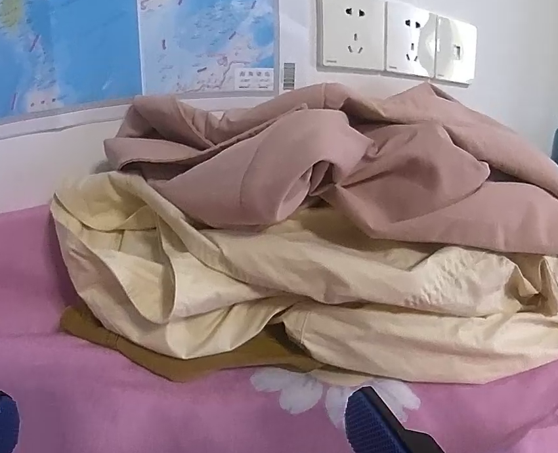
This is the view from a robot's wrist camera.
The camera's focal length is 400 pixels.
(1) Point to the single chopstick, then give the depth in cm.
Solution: This image doesn't seem to have a single chopstick in it.
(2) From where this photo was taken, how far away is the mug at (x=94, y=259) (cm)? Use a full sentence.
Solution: I can't see the mug here.
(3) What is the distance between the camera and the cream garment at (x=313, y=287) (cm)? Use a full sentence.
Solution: The cream garment at (x=313, y=287) appears at a camera distance of 20 cm.
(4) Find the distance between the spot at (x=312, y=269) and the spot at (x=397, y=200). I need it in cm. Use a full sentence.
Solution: The distance separating the spot at (x=312, y=269) and the spot at (x=397, y=200) is roughly 5 cm.
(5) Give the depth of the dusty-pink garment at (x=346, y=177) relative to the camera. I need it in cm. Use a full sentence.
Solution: The camera sees the dusty-pink garment at (x=346, y=177) at a depth of 18 cm.
